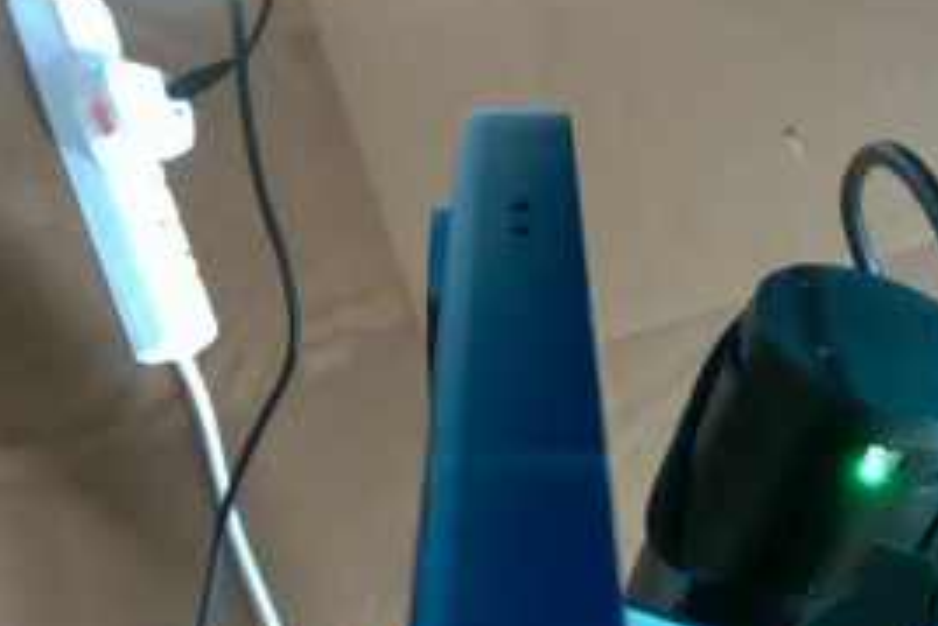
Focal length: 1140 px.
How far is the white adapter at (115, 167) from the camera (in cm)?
59.6
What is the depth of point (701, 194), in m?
0.93
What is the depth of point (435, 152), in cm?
99.2
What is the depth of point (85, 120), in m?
0.57
